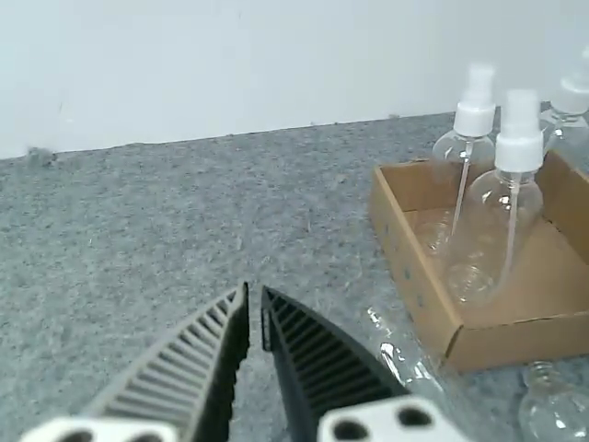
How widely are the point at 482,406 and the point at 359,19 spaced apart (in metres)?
0.452

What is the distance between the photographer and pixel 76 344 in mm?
352

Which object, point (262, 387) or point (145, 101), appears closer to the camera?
point (262, 387)

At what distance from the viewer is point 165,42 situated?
0.521m

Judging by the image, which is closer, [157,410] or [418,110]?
[157,410]

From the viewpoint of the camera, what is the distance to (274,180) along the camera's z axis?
19.55 inches

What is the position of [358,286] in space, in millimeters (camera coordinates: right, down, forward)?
(61, 59, 390)

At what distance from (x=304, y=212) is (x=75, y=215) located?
25.4 centimetres

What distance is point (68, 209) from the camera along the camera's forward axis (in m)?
0.472

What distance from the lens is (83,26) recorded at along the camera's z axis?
49.7cm

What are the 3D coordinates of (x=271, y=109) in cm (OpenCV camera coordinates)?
(-3.2, -16.2, 58.8)

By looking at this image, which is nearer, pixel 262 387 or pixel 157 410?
pixel 157 410

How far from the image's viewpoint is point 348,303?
378 millimetres

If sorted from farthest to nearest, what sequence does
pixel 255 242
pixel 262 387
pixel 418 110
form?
pixel 418 110 → pixel 255 242 → pixel 262 387

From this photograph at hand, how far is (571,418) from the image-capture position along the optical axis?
0.263 m

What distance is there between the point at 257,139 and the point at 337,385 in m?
0.492

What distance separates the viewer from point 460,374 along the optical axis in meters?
0.305

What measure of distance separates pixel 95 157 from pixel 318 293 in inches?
13.86

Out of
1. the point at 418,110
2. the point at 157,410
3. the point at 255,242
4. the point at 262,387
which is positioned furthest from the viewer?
the point at 418,110

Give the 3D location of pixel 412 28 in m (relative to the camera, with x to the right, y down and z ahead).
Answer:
(0.153, -0.250, 0.534)

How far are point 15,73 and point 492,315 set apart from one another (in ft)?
1.990

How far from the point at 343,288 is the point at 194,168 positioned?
0.250 metres

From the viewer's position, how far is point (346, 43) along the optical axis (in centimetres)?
54.2
